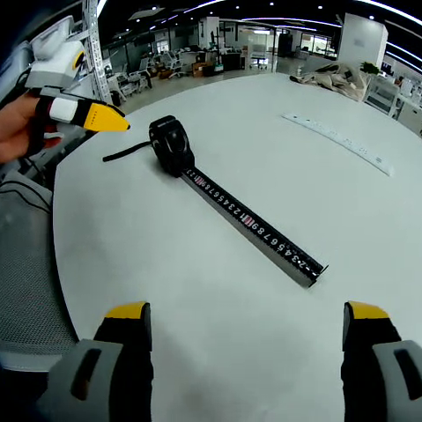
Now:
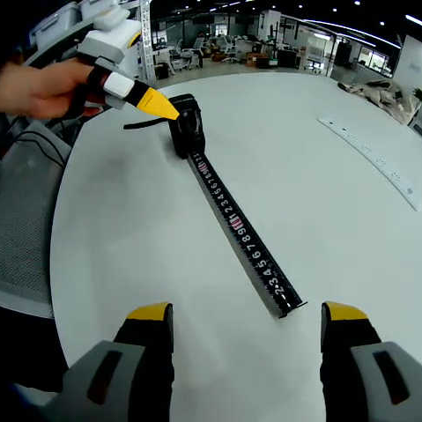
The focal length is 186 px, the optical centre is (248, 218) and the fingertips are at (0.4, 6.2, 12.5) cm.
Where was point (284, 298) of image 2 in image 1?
[308, 269]
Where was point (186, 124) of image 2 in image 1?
[175, 145]
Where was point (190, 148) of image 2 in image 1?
[182, 166]
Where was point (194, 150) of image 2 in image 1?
[186, 167]
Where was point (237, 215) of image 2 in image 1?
[246, 214]
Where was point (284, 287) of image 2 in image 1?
[305, 260]
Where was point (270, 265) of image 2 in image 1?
[288, 246]
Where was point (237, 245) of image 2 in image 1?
[256, 239]
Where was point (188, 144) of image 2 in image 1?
[179, 163]
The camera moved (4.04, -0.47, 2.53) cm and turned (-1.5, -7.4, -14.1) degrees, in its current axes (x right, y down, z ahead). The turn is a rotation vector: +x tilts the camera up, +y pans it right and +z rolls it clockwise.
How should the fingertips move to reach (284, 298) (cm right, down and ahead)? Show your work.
Match in image 1: (308, 269)
Lens distortion: small
With the camera's turn undone = (308, 269) rotated by (1.5, 7.4, 14.1) degrees = (320, 283)
Disparity in x = 320 - 284 = 36 px
Pixels from centre = 320 - 248 = 72 px
Depth = (focal length * move right - pixels from centre * move ahead) / disparity = (186 * 4.04 - 72 * 2.53) / 36 = (751.44 - 182.16) / 36 = 569.28 / 36 = 15.8 cm
Right of the camera ≈ 3.3 cm
Down from the camera ≈ 7.4 cm
Offset = (right, down, depth) - fingertips = (3.3, 7.4, 15.8) - (0.4, 6.2, 12.5) = (2.9, 1.2, 3.3) cm
Between the fingers? no
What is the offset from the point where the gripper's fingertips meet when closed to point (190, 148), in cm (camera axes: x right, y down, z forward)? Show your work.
Match in image 1: (182, 166)
Lens distortion: small
With the camera's turn undone = (182, 166) rotated by (1.5, 7.4, 14.1) degrees = (222, 151)
Disparity in x = 222 - 190 = 32 px
Pixels from centre = 222 - 248 = -26 px
Depth = (focal length * move right - pixels from centre * move ahead) / disparity = (186 * 4.04 - (-26) * 2.53) / 32 = (751.44 - (-65.78)) / 32 = 817.22 / 32 = 25.5 cm
Right of the camera ≈ -8.6 cm
Down from the camera ≈ -10.4 cm
Offset = (right, down, depth) - fingertips = (-8.6, -10.4, 25.5) - (0.4, 6.2, 12.5) = (-9.0, -16.6, 13.0) cm
Between the fingers? no
